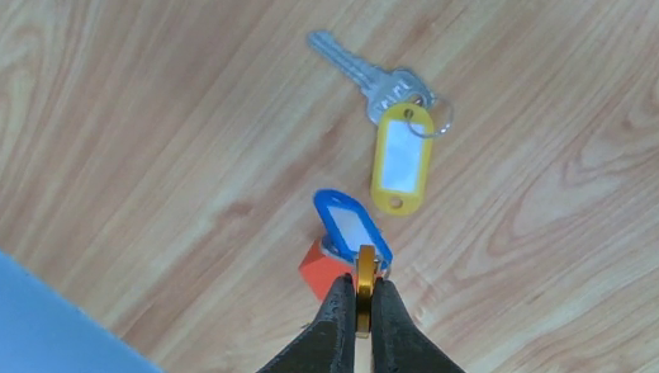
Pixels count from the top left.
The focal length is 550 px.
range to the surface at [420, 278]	24.5cm
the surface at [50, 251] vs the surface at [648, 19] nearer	The surface at [648, 19]
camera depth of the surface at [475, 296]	24.1cm
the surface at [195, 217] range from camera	25.9cm
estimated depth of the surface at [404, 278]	24.6cm
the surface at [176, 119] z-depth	24.2cm
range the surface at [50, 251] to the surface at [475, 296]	21.4cm
